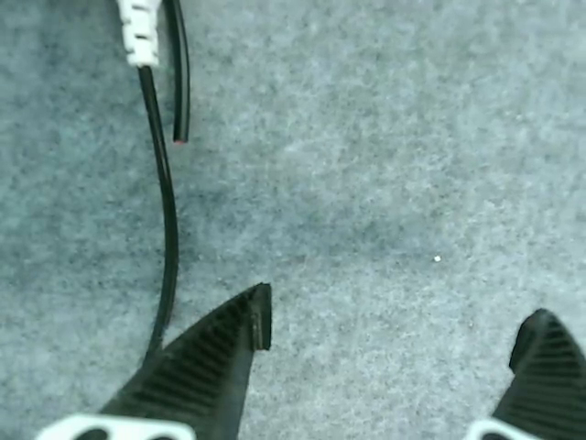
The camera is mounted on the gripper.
- Range to pixel column 58, row 224? I need it in cm. Reply in plain English.
- 13.4 centimeters.
- Tell me how far into the scene pixel column 157, row 102 sits, measured from the camera. I need it in cm. Reply in plain English.
- Roughly 12.9 centimeters.
- Can you measure pixel column 58, row 224 to pixel column 181, row 268? I need it in cm. Reply in plain English.
- About 4.2 centimeters apart.
- Pixel column 181, row 268 is how far from the camera? I need it in cm. Reply in plain English.
- Somewhere near 13.7 centimeters.
- How far into the scene is pixel column 385, row 234, counting from the camera? I need it in cm. Reply in plain English.
- Somewhere near 13.9 centimeters.
